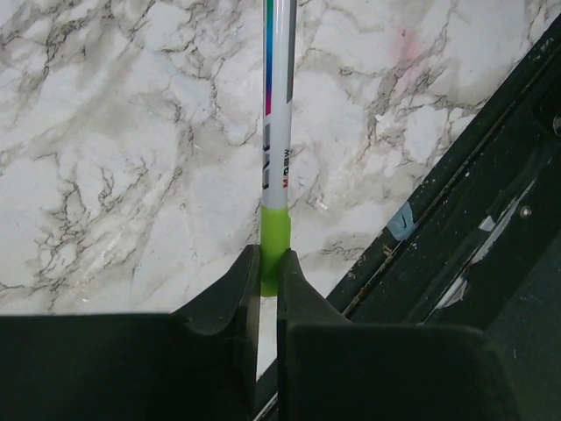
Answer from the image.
From where this photo was taken, how far away is the spot at pixel 222,119 (meters)? Roughly is fine.
~0.29 m
What's the spatial distance between the spot at pixel 525,212 and the spot at pixel 113,304 (meters)? Roughly is fine.
~0.40 m
Let me check the distance from the spot at pixel 110,115 to the spot at pixel 151,294. Report lengths in meters. Roughly is fine.
~0.15 m
Tell me whether the spot at pixel 75,166 is closer to the camera than the spot at pixel 525,212.
yes
